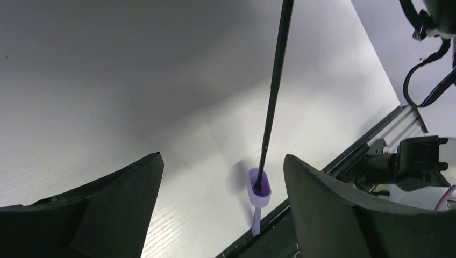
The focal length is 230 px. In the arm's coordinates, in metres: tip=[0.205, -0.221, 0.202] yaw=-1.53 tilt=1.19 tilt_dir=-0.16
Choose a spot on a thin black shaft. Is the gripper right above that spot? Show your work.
Thin black shaft: at (274, 80)
Going straight down, the gripper lands at: (165, 175)
Error right in the image: about 0.063 m
Error up in the image: about 0.081 m
Image right, in the arm's axes = (cos(yaw), sin(yaw)) = (cos(-1.53), sin(-1.53)) = (0.041, -0.999)
Image up, in the arm's axes = (-sin(yaw), cos(yaw)) = (0.999, 0.041)
Move = error right * image right + error up * image up = 0.063 * (0.041, -0.999) + 0.081 * (0.999, 0.041) = (0.084, -0.060) m
New position = tip + move = (0.205, -0.221) + (0.084, -0.060) = (0.289, -0.281) m
Distance to move = sqrt(0.084^2 + (-0.060)^2) = 0.103 m
Lined up (within 0.02 m)? 0.103 >= 0.02, so no
